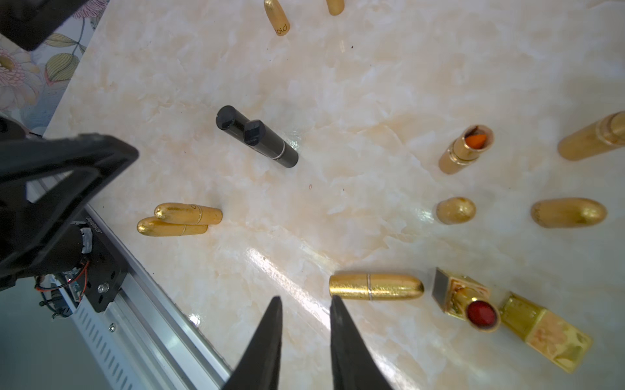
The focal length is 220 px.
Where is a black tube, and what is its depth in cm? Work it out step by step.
Location: (263, 140)
Opposite edges: (262, 153), (277, 135)
Size in pixels = √((277 − 262)² + (153 − 135)²) = 23 px
Real size ≈ 1.9 cm
Distance = focal length × real size / size in pixels = 220 × 1.9 / 23 = 18.2 cm
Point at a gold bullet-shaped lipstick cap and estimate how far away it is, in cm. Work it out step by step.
Location: (352, 286)
Opposite edges: (329, 286), (423, 286)
Size in pixels = 423 − 329 = 94 px
Real size ≈ 7.1 cm
Distance = focal length × real size / size in pixels = 220 × 7.1 / 94 = 16.6 cm
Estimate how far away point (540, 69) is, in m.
0.176
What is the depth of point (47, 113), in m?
0.456
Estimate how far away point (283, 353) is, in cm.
20.8
